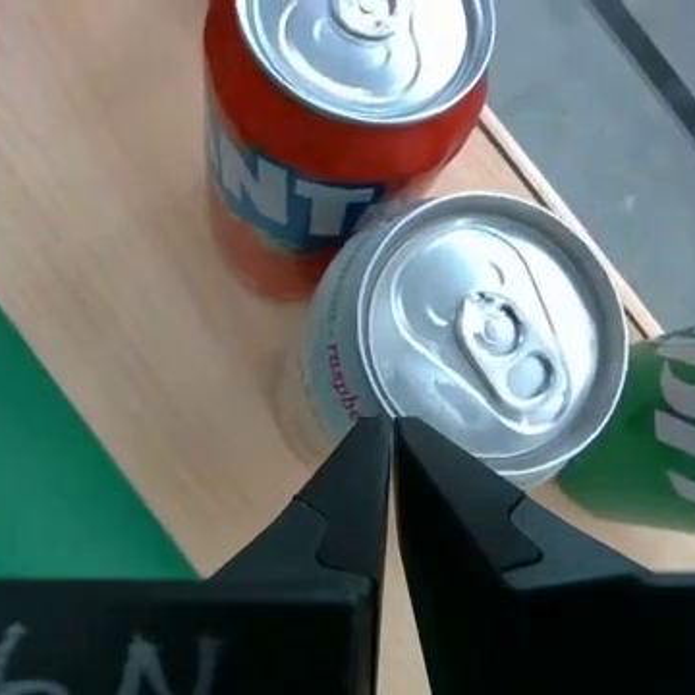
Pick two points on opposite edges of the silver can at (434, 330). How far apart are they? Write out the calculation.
True span: about 6.3 cm
Opposite edges: (310, 314), (626, 355)
Span in pixels = sqrt((626 - 310)^2 + (355 - 314)^2) = 319 px
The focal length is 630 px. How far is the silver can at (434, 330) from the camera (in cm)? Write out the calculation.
Distance = focal length * true span / span in pixels = 630 * 6.3 / 319 = 12.4 cm
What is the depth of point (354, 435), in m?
0.095
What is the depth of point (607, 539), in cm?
24.4
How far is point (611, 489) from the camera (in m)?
0.208
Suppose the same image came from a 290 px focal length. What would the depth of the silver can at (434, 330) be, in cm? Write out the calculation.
Distance = focal length * true span / span in pixels = 290 * 6.3 / 319 = 5.7 cm
